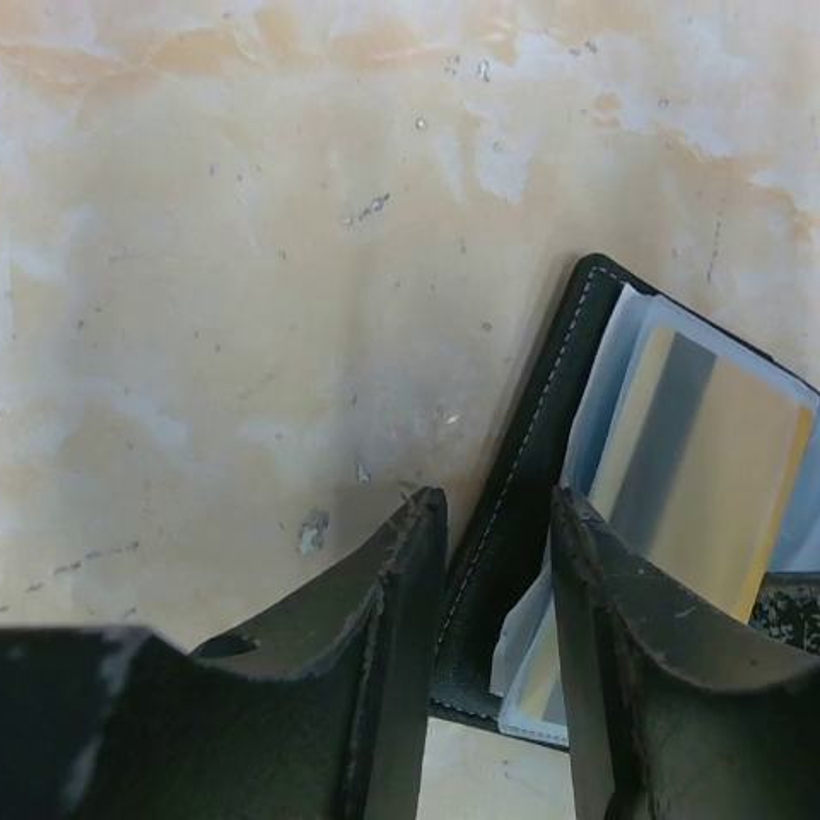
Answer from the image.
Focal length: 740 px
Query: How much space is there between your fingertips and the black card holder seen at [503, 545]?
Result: Approximately 0.013 meters.
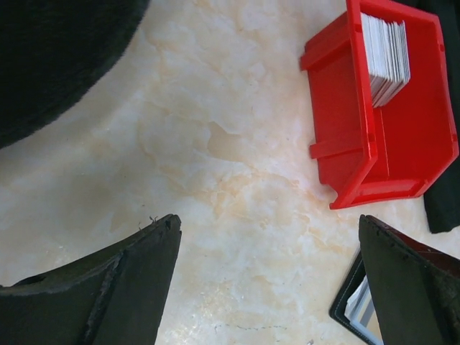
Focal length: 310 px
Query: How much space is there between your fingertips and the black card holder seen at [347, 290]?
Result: Approximately 0.203 meters.
